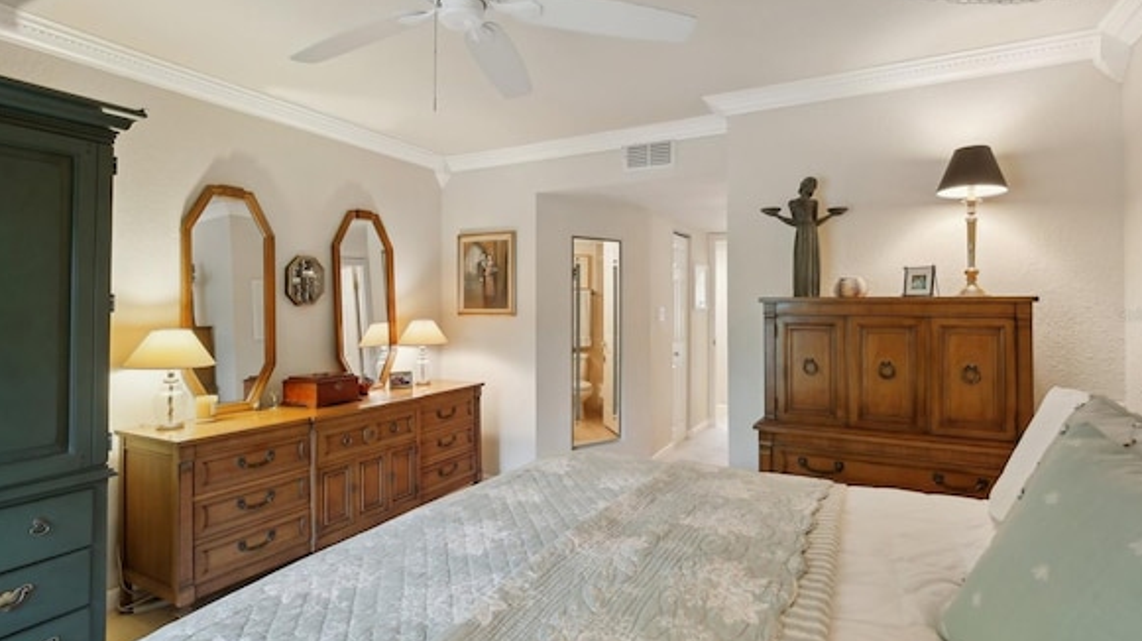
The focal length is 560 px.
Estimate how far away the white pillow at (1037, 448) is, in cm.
144.5
